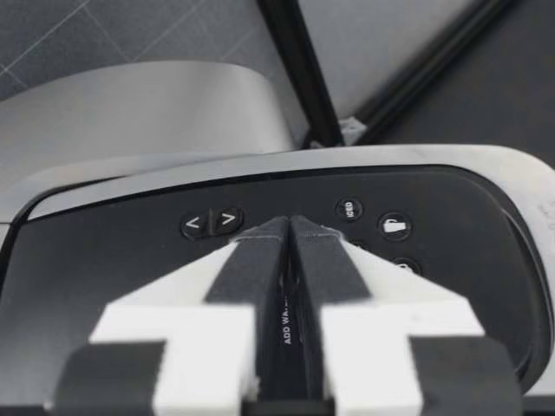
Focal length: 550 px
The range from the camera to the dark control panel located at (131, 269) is 18.1 centimeters.
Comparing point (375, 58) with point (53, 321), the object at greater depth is point (375, 58).
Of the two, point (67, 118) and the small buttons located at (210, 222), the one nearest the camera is the small buttons located at (210, 222).
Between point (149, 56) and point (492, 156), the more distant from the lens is point (149, 56).
